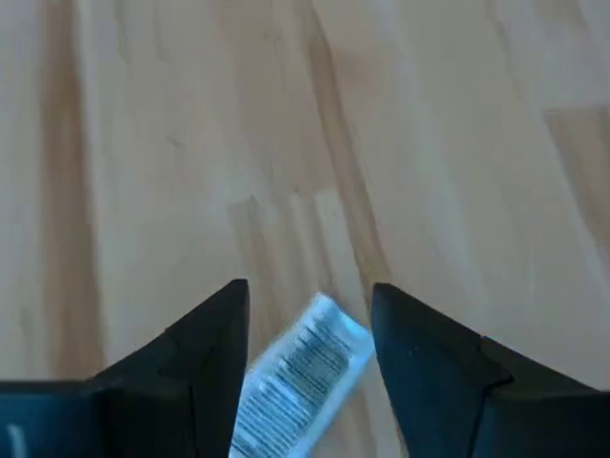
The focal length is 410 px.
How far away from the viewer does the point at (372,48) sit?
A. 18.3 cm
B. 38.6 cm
A.

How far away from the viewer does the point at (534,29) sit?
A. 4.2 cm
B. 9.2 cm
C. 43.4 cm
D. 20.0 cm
D.

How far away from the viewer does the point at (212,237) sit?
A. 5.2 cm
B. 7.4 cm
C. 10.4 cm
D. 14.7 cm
D.

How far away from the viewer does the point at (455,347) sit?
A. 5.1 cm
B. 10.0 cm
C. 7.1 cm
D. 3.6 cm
C.

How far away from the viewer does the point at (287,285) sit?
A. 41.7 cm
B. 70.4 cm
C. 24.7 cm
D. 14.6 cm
D.

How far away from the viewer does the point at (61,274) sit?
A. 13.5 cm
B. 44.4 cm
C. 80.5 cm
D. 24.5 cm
A.

